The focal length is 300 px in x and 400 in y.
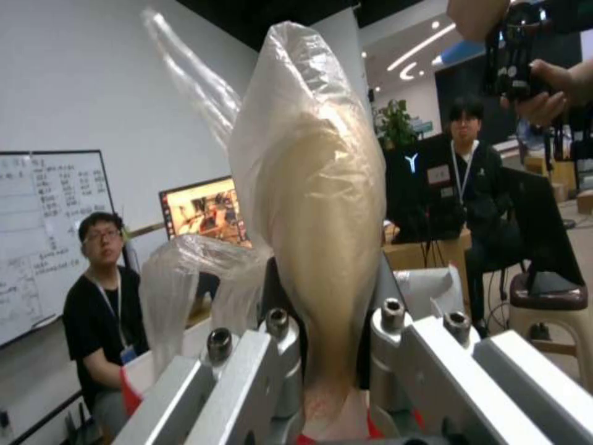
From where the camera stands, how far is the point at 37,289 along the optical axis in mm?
2191

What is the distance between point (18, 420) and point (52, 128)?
5.162 ft

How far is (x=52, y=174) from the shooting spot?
2.346 m

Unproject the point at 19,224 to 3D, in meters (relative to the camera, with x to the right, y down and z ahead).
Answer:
(-1.953, -0.020, 2.134)

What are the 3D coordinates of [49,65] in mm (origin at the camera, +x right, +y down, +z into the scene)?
(-1923, -956, 2354)

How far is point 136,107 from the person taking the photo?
9.946 ft

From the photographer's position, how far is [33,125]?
2.248 metres

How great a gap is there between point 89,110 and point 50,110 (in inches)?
11.89

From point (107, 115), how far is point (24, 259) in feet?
3.760

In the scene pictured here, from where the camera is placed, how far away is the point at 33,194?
7.282 feet

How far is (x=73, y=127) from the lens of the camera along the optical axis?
8.177ft

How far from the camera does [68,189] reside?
2.427 metres

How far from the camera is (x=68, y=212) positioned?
2.410m

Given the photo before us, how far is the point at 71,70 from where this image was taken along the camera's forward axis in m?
2.513

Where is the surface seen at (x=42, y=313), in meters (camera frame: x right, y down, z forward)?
(-1.856, 0.466, 2.212)

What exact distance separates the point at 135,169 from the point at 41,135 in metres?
0.755
